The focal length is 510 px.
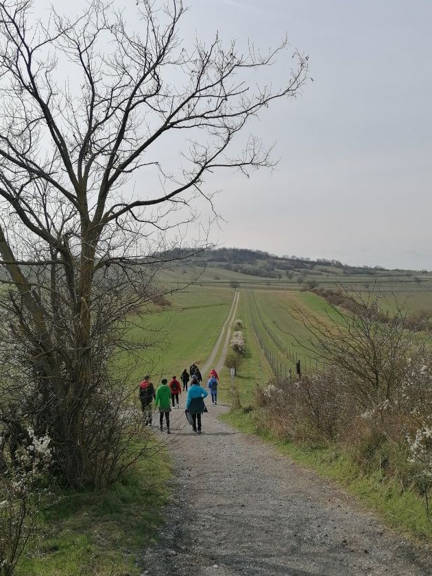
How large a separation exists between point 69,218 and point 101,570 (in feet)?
16.1

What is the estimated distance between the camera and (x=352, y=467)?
821 centimetres

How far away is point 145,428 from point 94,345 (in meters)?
1.93

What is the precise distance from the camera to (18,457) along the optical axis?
20.1ft

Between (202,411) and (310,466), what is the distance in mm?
6101

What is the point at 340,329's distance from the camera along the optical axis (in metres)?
11.8

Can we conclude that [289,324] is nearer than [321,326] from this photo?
No

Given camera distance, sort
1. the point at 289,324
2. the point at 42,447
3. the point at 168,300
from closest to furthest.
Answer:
the point at 42,447, the point at 168,300, the point at 289,324

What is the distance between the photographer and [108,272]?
24.5 feet

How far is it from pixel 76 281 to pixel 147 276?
1.07 meters

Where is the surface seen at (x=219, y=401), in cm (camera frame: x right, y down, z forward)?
(16, 601, 2656)

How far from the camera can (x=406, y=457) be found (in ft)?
22.7

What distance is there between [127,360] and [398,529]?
4.50m

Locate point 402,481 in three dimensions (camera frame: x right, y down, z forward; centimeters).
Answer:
(254, 265, 686)

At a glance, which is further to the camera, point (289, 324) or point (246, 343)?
point (289, 324)

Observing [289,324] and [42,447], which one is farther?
[289,324]

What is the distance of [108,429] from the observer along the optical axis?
7.29 metres

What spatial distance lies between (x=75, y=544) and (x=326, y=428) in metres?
6.57

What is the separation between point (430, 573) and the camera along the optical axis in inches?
192

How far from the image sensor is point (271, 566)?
16.9 ft

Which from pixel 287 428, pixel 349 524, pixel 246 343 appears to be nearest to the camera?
pixel 349 524

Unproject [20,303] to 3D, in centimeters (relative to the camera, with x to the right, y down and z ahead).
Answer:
(-267, 21, 688)

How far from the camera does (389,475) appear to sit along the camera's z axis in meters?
7.28
